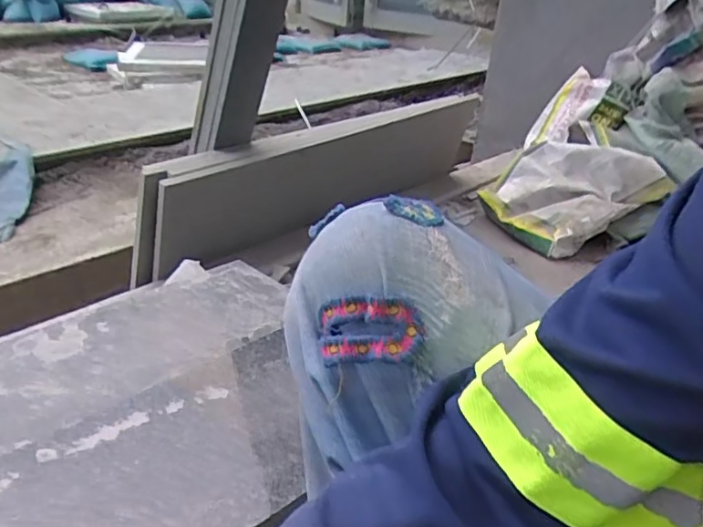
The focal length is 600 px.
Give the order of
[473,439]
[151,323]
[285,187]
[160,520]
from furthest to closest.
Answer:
[285,187] > [151,323] > [160,520] > [473,439]

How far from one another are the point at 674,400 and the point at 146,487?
40.6 cm

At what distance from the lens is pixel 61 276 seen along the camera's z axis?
4.277 feet

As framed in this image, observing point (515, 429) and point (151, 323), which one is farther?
point (151, 323)

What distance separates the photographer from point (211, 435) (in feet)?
1.77

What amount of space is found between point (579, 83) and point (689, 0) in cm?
27.9

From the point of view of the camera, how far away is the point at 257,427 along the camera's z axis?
556 millimetres

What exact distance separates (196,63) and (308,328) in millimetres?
2569

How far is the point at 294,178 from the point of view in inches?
50.66

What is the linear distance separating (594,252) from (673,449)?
4.192ft

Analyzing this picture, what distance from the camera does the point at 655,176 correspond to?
1.41 metres

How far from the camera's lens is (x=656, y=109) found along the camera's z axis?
147.3 centimetres

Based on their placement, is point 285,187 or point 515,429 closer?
point 515,429

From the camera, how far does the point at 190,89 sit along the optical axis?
2.31 m

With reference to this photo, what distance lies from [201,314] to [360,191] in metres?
0.87

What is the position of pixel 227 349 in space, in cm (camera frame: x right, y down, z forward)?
(-14.4, 10.0, 68.2)

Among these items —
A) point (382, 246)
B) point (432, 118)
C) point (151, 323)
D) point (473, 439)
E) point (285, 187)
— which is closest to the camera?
point (473, 439)

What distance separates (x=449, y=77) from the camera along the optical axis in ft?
8.84

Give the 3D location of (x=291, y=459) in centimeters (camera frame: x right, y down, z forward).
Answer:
(-5.4, 17.3, 52.5)

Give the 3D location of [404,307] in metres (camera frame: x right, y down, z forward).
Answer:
(0.029, 0.024, 0.329)

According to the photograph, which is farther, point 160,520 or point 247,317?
point 247,317

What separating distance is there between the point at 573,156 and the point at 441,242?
123.2cm

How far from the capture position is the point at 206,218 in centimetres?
121.4
